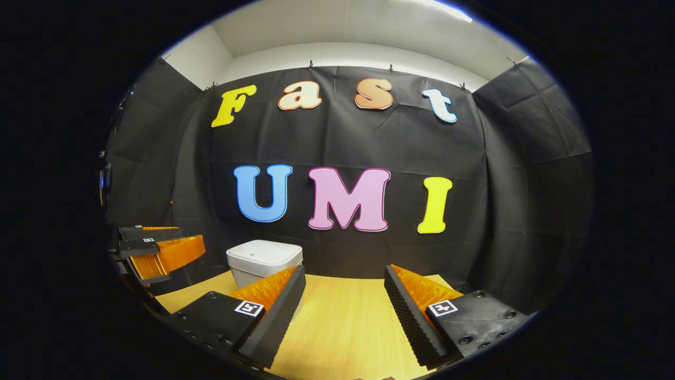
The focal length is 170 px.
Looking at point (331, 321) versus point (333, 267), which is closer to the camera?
point (331, 321)

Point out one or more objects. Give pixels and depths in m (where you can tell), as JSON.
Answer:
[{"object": "bin", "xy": [263, 261], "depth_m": 0.379}, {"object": "wooden desktop", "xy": [343, 328]}]

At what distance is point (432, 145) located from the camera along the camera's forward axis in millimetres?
714

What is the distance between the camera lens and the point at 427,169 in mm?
717

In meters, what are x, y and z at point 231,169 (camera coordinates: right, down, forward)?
(-0.548, -0.144, 0.722)

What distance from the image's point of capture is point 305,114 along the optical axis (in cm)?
73.8

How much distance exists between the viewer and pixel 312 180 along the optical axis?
2.439 feet

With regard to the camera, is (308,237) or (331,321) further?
(308,237)

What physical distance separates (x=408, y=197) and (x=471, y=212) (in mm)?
421

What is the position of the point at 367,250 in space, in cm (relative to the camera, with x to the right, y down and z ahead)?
(13.6, 30.7, 76.2)

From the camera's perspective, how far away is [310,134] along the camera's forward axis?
74.0 centimetres

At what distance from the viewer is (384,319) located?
42.4cm

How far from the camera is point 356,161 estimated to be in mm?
730

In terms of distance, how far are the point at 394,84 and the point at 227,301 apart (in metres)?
1.075

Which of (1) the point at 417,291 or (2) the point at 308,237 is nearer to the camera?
(1) the point at 417,291

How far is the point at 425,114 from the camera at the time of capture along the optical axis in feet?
2.332

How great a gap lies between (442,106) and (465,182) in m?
0.507

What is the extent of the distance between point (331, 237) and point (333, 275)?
0.856ft
